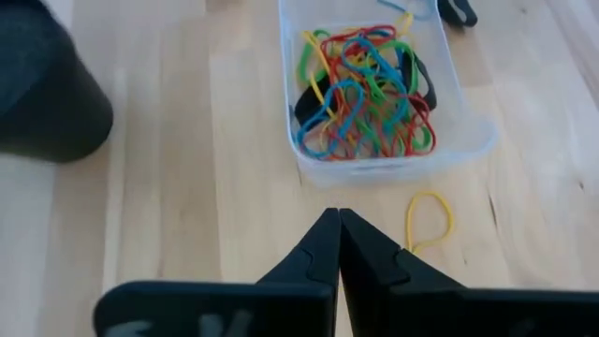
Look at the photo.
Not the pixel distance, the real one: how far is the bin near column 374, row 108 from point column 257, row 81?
118 mm.
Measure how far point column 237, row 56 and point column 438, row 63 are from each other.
207 mm.
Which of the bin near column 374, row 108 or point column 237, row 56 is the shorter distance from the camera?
The bin near column 374, row 108.
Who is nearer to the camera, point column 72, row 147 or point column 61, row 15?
Point column 72, row 147.
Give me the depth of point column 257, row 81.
301 mm.
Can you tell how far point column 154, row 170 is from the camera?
271 mm.
